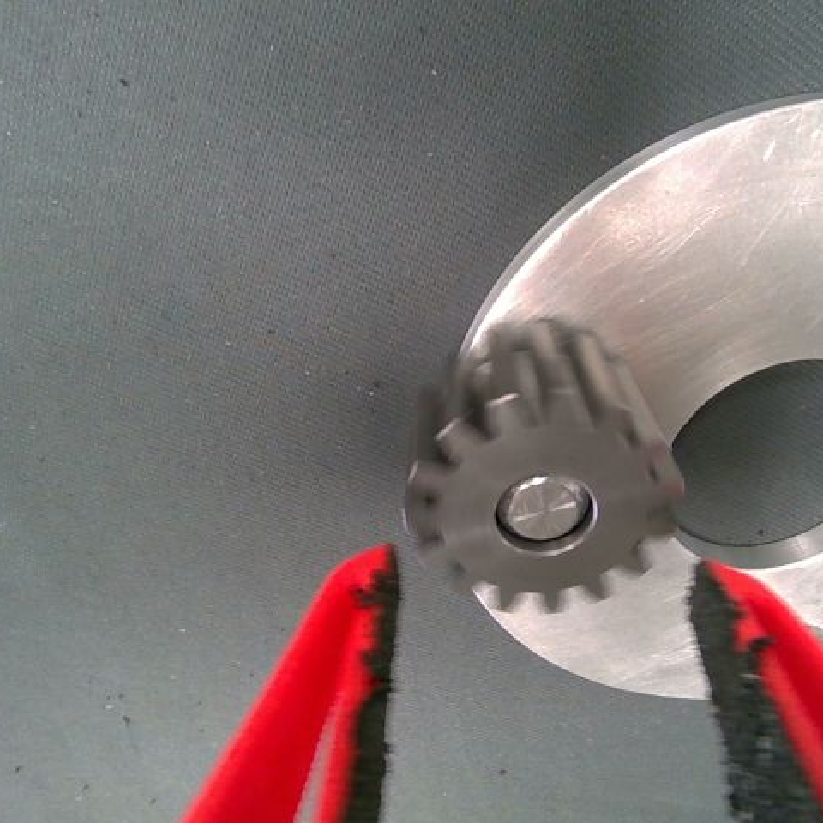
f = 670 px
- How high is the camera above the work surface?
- 113 millimetres
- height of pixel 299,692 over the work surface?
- 67 millimetres
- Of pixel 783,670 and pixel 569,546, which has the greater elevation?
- Pixel 783,670
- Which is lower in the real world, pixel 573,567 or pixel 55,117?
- Pixel 55,117
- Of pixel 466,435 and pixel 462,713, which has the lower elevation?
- Pixel 462,713
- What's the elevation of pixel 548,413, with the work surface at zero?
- 33 millimetres
